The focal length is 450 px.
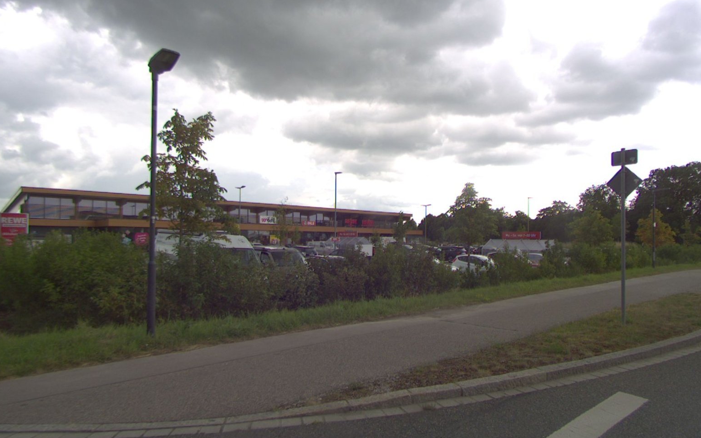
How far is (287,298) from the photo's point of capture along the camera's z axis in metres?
12.6

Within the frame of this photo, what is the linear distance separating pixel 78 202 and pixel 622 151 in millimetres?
70242

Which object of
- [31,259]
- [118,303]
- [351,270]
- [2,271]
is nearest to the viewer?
[118,303]

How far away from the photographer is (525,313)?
370 inches

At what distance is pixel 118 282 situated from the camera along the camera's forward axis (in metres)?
9.14

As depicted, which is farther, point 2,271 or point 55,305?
point 55,305

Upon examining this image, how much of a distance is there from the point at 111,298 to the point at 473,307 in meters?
7.73

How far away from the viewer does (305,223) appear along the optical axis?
78.8 m

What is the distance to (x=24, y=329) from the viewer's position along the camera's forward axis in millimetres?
9306

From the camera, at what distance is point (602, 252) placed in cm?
2492

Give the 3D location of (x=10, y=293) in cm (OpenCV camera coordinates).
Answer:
(-771, 164, 1015)

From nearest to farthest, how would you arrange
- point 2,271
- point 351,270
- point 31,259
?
point 2,271 < point 31,259 < point 351,270

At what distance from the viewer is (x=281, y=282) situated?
38.6 feet

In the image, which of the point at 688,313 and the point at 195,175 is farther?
the point at 195,175

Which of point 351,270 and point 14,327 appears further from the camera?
point 351,270

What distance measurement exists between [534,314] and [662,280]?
10631 millimetres

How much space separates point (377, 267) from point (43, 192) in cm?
6232

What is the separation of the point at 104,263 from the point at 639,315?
1137 cm

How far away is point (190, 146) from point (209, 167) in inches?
30.0

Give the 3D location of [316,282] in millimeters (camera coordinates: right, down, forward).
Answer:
(-1089, 1962, 14385)

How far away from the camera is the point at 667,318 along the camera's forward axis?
25.2ft

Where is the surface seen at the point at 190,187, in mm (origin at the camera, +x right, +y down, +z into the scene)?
(-4300, -807, 12144)

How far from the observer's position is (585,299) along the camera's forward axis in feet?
38.2
